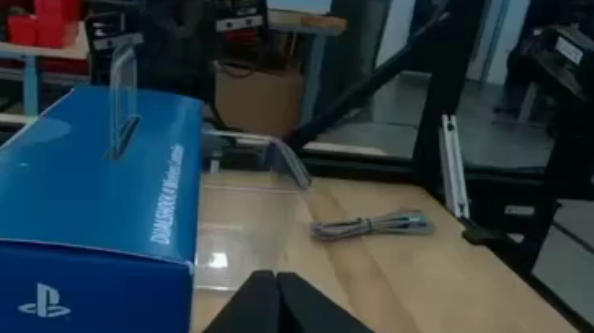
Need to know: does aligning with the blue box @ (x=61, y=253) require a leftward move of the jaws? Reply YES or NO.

YES

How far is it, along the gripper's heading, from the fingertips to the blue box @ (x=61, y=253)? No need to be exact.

1 cm in the pointing direction.

